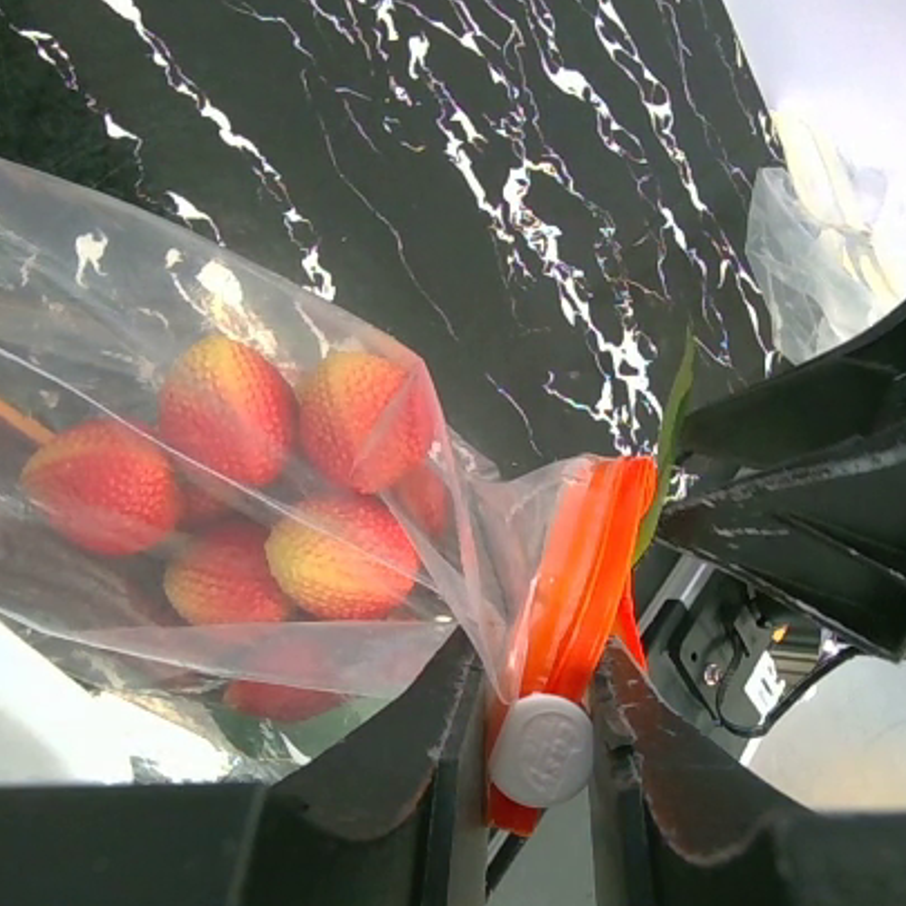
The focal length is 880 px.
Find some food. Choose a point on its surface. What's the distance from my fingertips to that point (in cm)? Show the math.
Where the fingertips would meet: pixel (542, 645), depth ≈ 14.9 cm
Food: pixel (343, 562), depth ≈ 22.8 cm
Ahead = object depth - fingertip depth = 22.8 - 14.9 = 7.9 cm
Right of the fingertips ≈ -5.3 cm
Down from the fingertips ≈ -1.1 cm
Straight-line distance = √(ahead² + right² + down²) = √(7.9² + (-5.3)² + (-1.1)²) = 9.6 cm
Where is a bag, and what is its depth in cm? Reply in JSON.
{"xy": [195, 477], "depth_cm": 23.1}
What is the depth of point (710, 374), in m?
0.561
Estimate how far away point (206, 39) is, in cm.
33.8
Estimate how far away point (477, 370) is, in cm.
43.0
